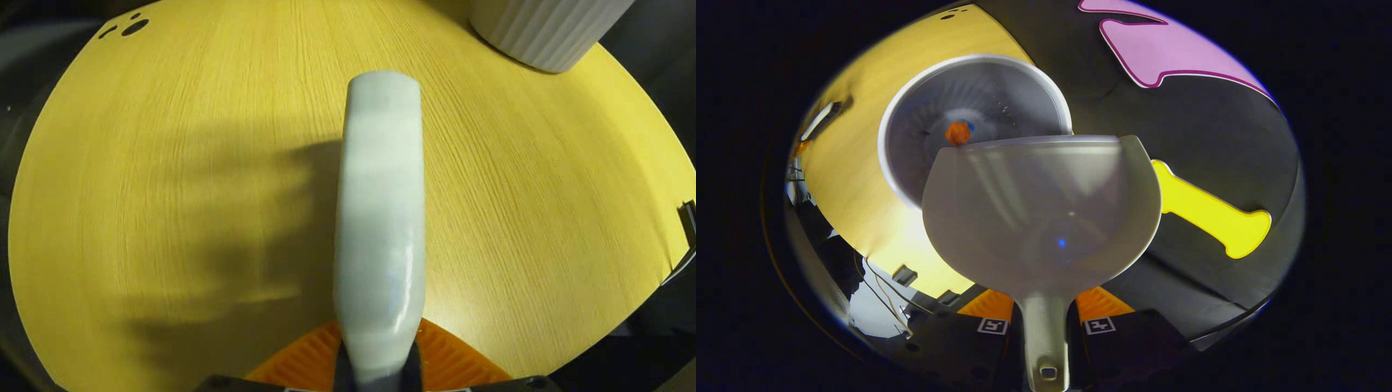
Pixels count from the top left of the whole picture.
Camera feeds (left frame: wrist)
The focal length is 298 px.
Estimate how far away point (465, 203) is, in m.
0.206
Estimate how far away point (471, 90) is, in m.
0.255
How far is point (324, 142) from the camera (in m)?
0.211
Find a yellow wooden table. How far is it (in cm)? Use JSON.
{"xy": [176, 154], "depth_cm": 19.0}
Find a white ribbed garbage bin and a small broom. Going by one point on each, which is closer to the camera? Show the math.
White ribbed garbage bin: pixel (550, 1), depth: about 20.0 cm
Small broom: pixel (379, 218), depth: about 10.6 cm
Depths: 10.6 < 20.0
Closer: small broom
